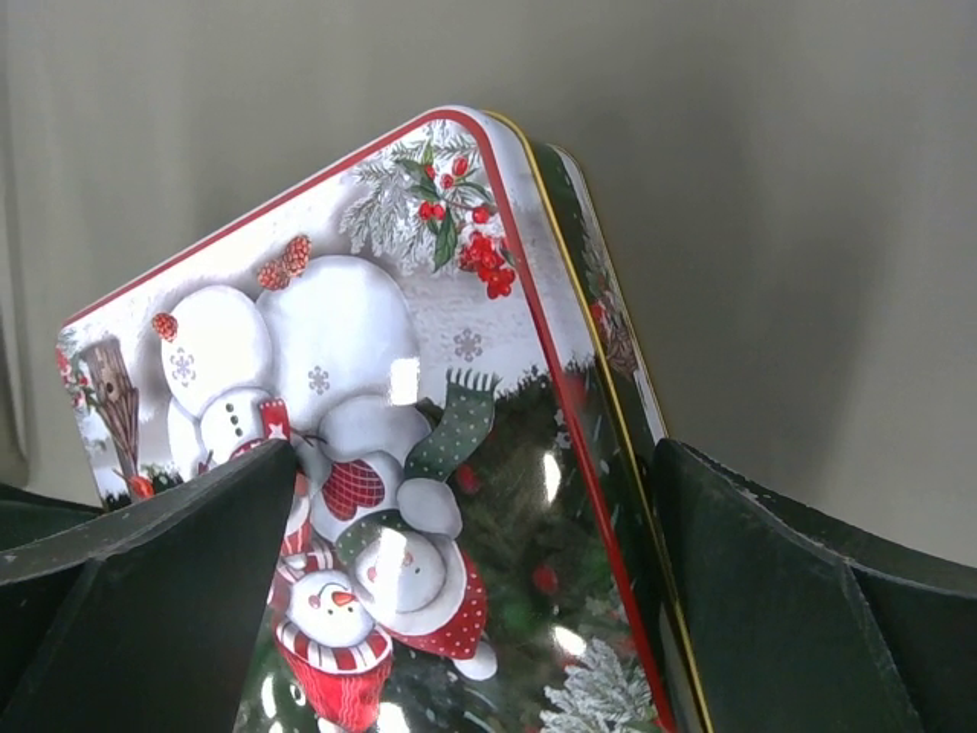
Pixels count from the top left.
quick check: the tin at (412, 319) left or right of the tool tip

Left for the tin at (412, 319).

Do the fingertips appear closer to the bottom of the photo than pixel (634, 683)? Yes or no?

No.

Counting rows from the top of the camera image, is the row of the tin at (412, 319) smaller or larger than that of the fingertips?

The row number is smaller for the tin at (412, 319).

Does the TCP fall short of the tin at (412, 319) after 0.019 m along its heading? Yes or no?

No.

